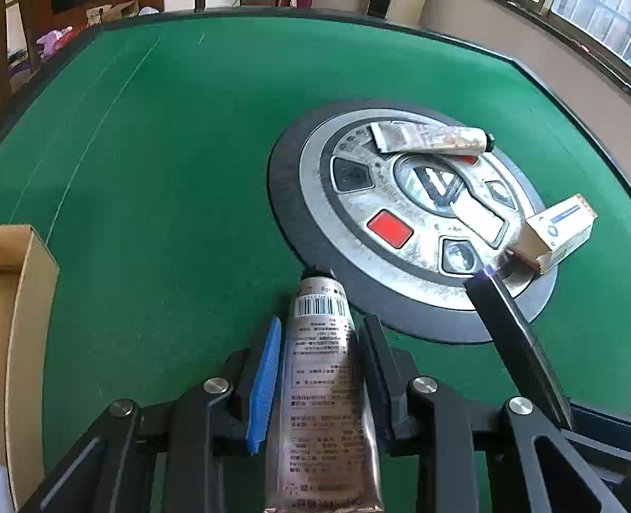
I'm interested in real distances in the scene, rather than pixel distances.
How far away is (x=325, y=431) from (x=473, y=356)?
99 millimetres

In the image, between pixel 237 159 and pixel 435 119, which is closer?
pixel 237 159

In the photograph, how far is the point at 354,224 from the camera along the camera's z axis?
0.185 meters

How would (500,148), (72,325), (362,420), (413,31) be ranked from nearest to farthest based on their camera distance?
(362,420)
(72,325)
(500,148)
(413,31)

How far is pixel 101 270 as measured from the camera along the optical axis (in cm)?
14.6

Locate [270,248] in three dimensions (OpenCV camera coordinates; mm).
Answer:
(-24, -4, 170)

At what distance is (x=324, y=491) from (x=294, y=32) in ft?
1.563

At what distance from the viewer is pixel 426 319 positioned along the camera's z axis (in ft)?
0.519

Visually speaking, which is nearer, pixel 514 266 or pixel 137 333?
pixel 137 333

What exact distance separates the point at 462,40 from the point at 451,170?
48.9 cm

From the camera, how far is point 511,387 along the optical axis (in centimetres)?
14.2

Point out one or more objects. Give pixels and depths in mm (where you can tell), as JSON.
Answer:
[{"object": "metallic cosmetic tube", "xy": [324, 390], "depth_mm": 99}, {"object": "open cardboard box", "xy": [26, 306]}]

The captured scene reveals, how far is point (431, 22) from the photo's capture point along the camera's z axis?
145.5 cm

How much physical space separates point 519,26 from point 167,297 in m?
1.683

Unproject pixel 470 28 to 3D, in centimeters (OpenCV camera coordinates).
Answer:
(81.8, -119.2, 123.2)

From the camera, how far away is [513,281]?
0.585 ft

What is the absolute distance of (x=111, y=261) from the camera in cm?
15.0

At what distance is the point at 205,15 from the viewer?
1.257 feet
